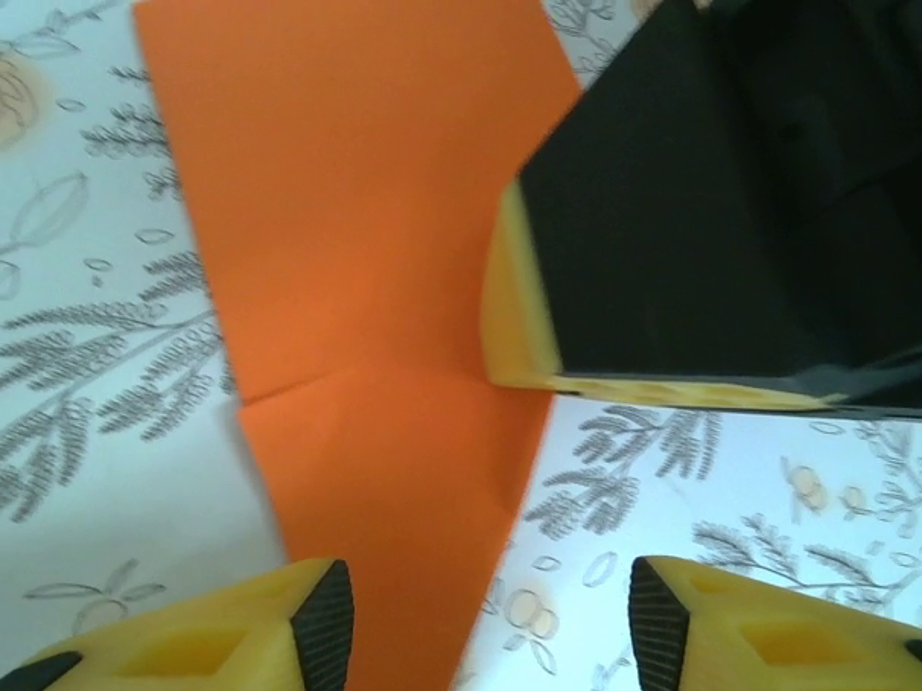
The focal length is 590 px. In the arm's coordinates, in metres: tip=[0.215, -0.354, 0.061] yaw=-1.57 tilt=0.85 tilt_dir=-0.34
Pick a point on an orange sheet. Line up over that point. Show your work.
Orange sheet: at (350, 137)
Spot straight below the gripper: (420, 580)
Error right in the image ~ -0.024 m
Error up in the image ~ 0.112 m
Image right, in the arm's axes = (cos(yaw), sin(yaw)) = (cos(-1.57), sin(-1.57)) = (0.001, -1.000)
Image up, in the arm's axes = (-sin(yaw), cos(yaw)) = (1.000, 0.001)
Move = error right * image right + error up * image up = -0.024 * (0.001, -1.000) + 0.112 * (1.000, 0.001) = (0.112, 0.024) m
Goal = tip + move = (0.215, -0.354) + (0.112, 0.024) = (0.327, -0.330) m
Distance to move = sqrt(0.112**2 + 0.024**2) = 0.115 m
Lined up already (within 0.02 m)? 0.115 >= 0.02, so no
